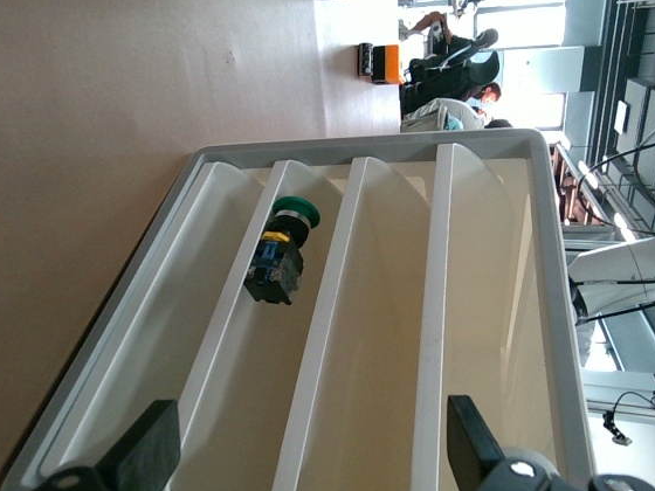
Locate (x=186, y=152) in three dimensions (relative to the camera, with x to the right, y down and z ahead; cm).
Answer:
(-12.1, -8.0, 39.3)

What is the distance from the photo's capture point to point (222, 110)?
0.445m

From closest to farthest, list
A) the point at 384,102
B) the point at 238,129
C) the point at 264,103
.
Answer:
the point at 238,129 → the point at 264,103 → the point at 384,102

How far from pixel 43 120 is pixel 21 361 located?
137 millimetres

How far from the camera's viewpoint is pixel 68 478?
107 mm

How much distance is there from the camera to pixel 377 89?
3.677 feet

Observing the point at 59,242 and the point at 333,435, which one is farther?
the point at 59,242

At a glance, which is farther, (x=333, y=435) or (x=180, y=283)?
(x=180, y=283)

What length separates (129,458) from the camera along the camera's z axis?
0.119 metres

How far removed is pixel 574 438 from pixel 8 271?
0.965 ft

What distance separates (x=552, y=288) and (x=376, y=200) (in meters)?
0.155

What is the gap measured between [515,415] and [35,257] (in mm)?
282

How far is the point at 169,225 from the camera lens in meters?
0.353

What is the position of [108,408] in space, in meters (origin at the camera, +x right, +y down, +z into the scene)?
(-0.135, 0.101, 0.284)

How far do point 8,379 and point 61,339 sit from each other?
0.117 feet

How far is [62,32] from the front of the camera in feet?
0.890

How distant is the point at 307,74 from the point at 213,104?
0.266 metres

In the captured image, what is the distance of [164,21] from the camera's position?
1.170ft

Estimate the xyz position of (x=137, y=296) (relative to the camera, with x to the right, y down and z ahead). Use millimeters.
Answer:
(-130, 35, 316)

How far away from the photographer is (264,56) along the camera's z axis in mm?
526

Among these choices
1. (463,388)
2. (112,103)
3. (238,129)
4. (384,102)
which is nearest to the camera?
(463,388)

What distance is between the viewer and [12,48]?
244mm

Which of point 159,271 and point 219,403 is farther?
point 159,271
